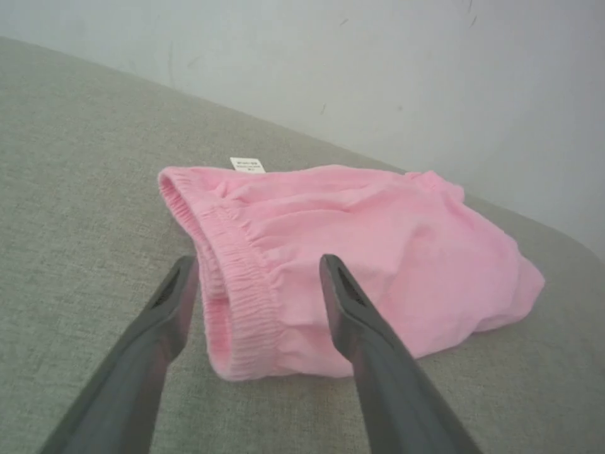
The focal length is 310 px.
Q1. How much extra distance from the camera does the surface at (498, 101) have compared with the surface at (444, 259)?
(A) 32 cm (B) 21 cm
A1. (A) 32 cm

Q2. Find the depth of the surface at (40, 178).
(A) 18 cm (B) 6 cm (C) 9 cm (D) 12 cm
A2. (A) 18 cm

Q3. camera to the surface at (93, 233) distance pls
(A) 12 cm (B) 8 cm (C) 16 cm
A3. (C) 16 cm

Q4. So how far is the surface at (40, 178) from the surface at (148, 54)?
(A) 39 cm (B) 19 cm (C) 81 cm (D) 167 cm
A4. (A) 39 cm

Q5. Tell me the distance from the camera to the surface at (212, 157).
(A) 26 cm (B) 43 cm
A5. (A) 26 cm

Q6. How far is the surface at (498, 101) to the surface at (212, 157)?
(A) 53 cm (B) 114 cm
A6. (A) 53 cm

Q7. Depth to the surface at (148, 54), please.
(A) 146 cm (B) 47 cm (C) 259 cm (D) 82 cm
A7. (B) 47 cm

